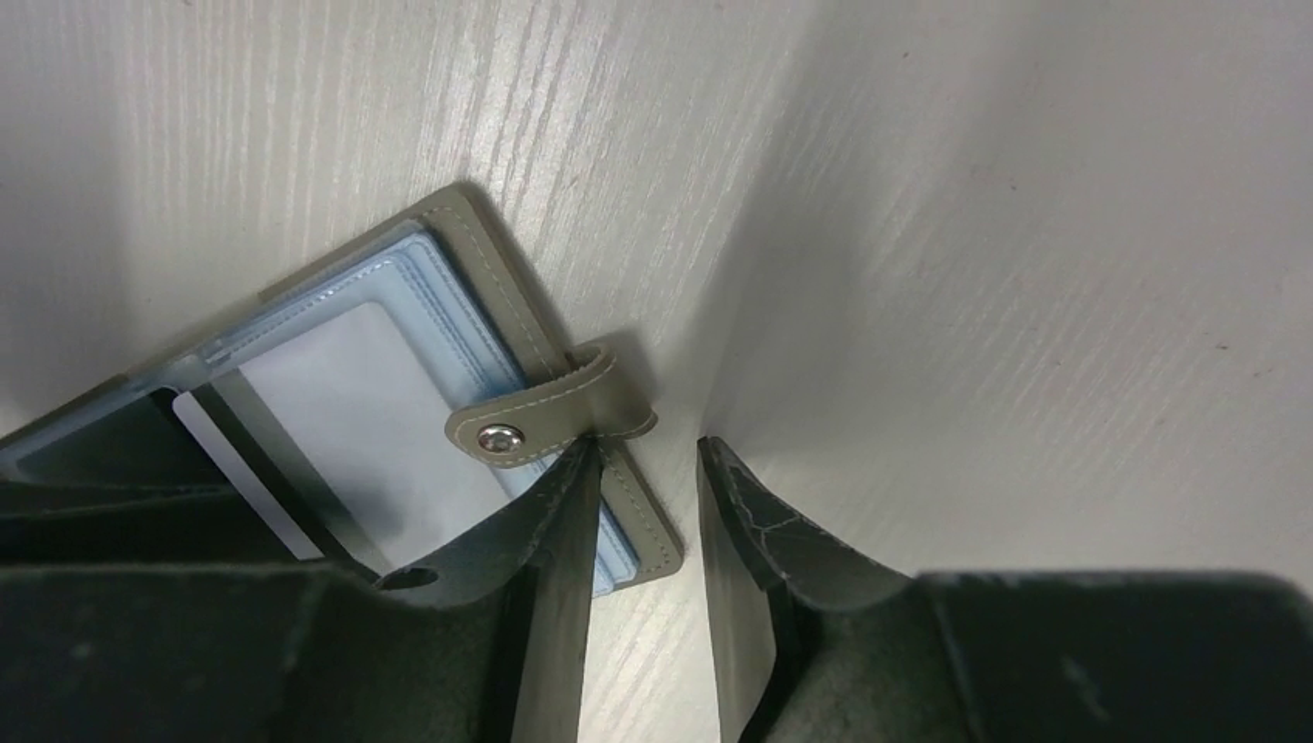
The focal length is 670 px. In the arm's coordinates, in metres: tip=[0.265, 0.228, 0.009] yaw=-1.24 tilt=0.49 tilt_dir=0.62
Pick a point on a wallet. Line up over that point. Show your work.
Wallet: at (380, 395)
Going straight down, the gripper lands at: (648, 440)
Gap right in the picture ~ -0.058 m
Gap up in the picture ~ 0.012 m
Picture right, in the arm's axes = (cos(yaw), sin(yaw)) = (cos(-1.24), sin(-1.24)) = (0.325, -0.946)
Picture up, in the arm's axes = (-sin(yaw), cos(yaw)) = (0.946, 0.325)
Move = gap right * picture right + gap up * picture up = -0.058 * (0.325, -0.946) + 0.012 * (0.946, 0.325) = (-0.007, 0.059) m
New position = tip + move = (0.265, 0.228) + (-0.007, 0.059) = (0.258, 0.287) m
Length of the move = sqrt((-0.007)**2 + 0.059**2) = 0.059 m
Lined up before moving (within 0.02 m)? 0.059 >= 0.02, so no
